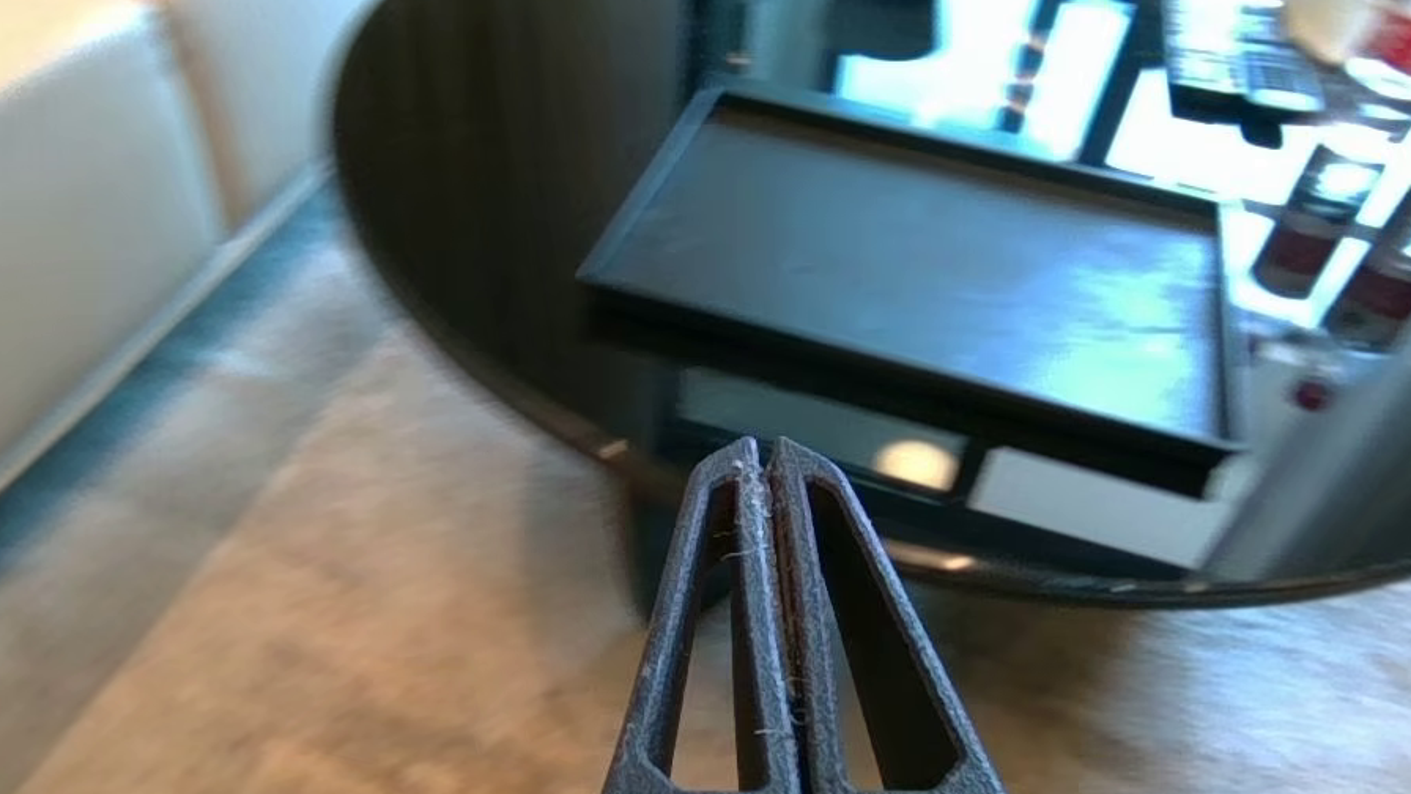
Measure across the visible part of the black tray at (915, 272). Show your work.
True span ≈ 36.6 cm
Endpoints: (630, 197), (1242, 358)
Span in pixels = √((1242 - 630)² + (358 - 197)²) = 633 px
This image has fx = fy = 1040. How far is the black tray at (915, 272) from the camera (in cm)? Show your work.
Depth = focal length · true span / span in pixels = 1040 · 36.6 / 633 = 60.1 cm
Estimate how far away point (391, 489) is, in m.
1.084
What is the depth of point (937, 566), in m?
0.479
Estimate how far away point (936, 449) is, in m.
0.528
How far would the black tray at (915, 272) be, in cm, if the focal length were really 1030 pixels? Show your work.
Depth = focal length · true span / span in pixels = 1030 · 36.6 / 633 = 59.6 cm
